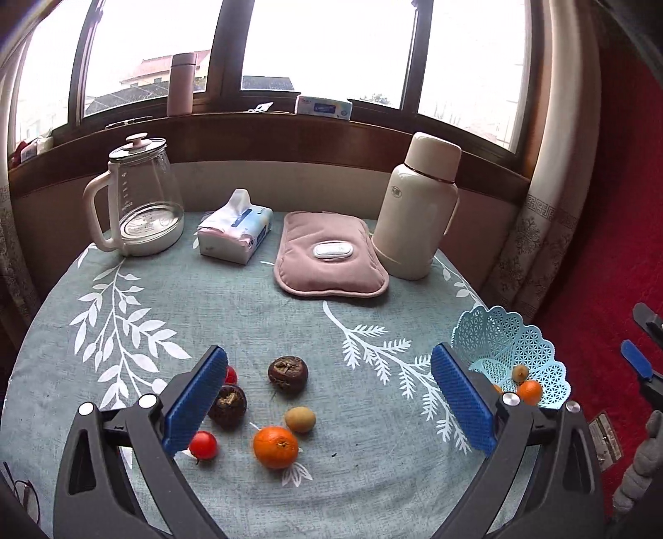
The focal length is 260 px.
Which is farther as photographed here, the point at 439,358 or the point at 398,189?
the point at 398,189

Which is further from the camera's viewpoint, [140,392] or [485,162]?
[485,162]

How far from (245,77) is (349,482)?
83.6 cm

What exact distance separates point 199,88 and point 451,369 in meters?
0.795

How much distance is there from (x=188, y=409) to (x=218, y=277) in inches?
12.09

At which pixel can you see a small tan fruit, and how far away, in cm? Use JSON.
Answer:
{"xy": [300, 419], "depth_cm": 20.3}

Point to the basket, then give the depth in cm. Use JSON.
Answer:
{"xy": [517, 344], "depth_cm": 30.4}

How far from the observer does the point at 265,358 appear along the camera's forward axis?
0.270 m

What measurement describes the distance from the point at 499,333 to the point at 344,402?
259 mm

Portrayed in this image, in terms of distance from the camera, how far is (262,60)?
496 millimetres

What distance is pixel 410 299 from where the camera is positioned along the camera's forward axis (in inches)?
15.18

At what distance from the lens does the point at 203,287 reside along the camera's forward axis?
331mm

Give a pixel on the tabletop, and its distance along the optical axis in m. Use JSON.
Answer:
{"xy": [232, 314], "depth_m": 0.305}

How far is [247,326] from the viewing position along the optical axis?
0.298m

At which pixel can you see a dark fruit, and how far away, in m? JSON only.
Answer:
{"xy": [287, 372], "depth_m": 0.238}

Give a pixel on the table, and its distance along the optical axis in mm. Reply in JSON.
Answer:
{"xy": [206, 299], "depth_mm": 316}

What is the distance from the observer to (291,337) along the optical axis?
298 mm

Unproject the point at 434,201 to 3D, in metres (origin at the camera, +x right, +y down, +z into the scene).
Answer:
(0.164, -0.112, 0.363)

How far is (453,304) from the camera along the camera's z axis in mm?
396

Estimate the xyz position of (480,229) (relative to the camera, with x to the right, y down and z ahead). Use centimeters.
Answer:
(53.3, -15.7, 77.7)

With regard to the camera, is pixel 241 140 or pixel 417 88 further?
pixel 417 88

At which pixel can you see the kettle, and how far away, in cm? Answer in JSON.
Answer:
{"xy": [140, 199], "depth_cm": 34.3}

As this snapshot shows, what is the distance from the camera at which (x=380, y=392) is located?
256 mm
